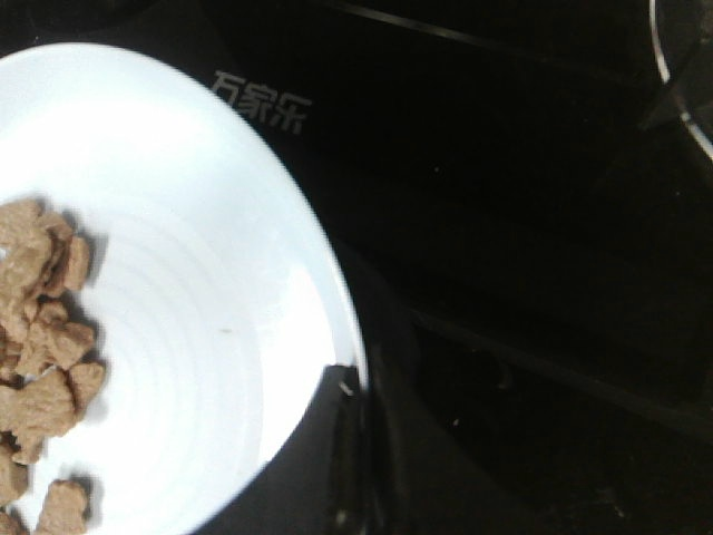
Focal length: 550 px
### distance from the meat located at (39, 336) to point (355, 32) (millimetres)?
156

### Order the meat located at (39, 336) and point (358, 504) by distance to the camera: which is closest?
point (358, 504)

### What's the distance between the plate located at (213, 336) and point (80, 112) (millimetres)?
67

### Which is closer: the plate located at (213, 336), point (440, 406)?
plate located at (213, 336)

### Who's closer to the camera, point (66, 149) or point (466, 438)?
point (66, 149)

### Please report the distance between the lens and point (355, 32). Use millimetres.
219

